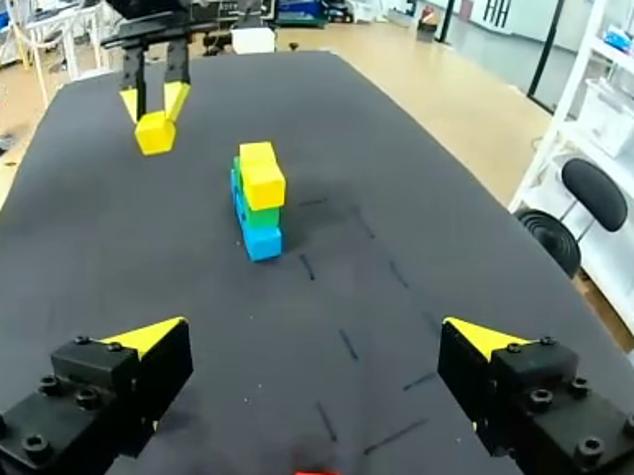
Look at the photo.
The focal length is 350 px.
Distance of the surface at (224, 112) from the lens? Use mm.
Approximately 530 mm.
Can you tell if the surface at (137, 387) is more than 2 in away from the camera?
yes
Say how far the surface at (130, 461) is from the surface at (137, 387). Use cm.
20.8 cm
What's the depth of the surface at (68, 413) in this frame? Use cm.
The depth is 4.9 cm.
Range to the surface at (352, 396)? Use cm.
That's 25.8 cm.
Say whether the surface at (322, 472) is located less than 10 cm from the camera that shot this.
no
